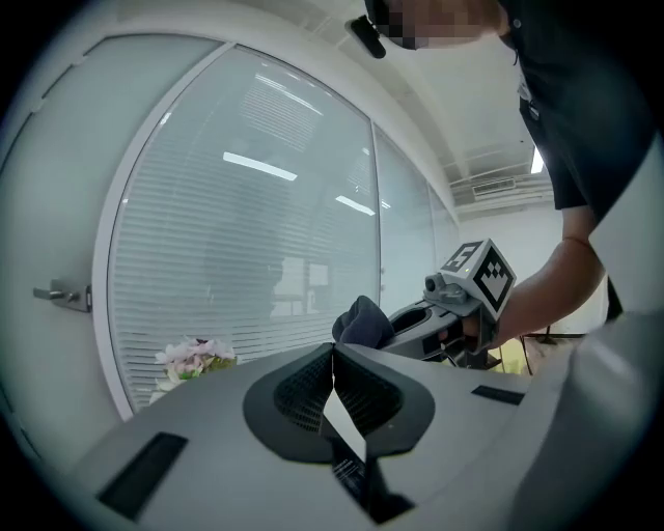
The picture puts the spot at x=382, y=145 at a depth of 1040 mm.
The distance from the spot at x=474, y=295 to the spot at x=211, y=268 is 557 mm.
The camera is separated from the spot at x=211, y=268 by 383 mm.
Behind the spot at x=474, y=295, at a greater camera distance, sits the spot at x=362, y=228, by 646 mm.
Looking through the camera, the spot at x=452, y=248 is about 2187 mm away.
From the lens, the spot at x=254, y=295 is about 458 mm away.
